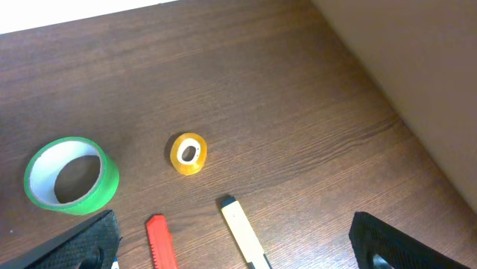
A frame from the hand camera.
From the middle of the image, which direction, right or left, should a sideways sweep go so that it reaches the border having never met the green tape roll @ (67, 149)?
Options: right | left
-> right
To line up the gripper with the smaller amber tape roll @ (188, 167), which way, right or left, should the gripper be moved in the camera's view?
Options: right | left
-> left
With the picture turned half a revolution, where would the smaller amber tape roll @ (188, 167) lie relative to the gripper, left or right?
Options: left | right
-> right
